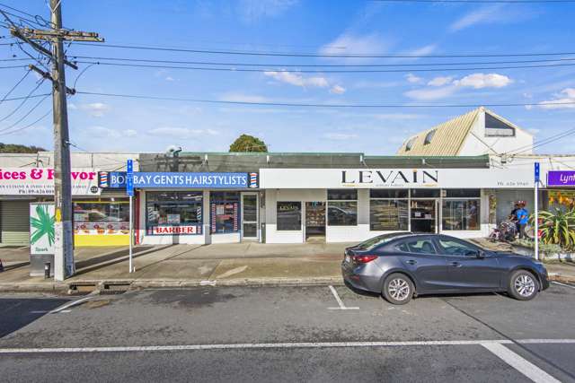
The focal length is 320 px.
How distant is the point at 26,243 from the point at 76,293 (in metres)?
9.68

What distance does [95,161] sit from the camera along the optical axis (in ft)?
47.3

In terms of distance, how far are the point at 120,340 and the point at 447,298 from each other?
261 inches

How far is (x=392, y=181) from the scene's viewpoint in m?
13.3

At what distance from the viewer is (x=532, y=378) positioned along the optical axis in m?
3.88

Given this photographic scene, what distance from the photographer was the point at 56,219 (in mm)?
9102

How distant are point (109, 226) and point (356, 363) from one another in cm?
1359

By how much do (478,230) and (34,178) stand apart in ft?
64.3

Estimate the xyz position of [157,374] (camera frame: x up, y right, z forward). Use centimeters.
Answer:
(-235, -167, 406)

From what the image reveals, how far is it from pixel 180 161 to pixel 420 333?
12257 mm

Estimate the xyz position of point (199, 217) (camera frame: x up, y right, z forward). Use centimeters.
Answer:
(-120, -409, 1462)

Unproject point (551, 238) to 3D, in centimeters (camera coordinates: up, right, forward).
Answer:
(-173, 977, 1173)

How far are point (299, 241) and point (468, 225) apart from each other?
816cm

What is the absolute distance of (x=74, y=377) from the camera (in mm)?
4023

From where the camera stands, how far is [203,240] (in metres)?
14.6

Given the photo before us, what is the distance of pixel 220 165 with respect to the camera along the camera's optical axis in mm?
14617

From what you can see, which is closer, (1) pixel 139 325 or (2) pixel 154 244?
(1) pixel 139 325

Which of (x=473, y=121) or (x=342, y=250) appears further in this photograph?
(x=473, y=121)

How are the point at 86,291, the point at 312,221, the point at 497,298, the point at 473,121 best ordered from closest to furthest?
1. the point at 497,298
2. the point at 86,291
3. the point at 312,221
4. the point at 473,121

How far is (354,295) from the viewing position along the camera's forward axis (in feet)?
24.3

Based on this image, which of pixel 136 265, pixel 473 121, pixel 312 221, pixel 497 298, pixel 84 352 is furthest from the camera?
pixel 473 121

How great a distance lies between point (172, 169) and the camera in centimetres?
1436

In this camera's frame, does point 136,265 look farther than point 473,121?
No
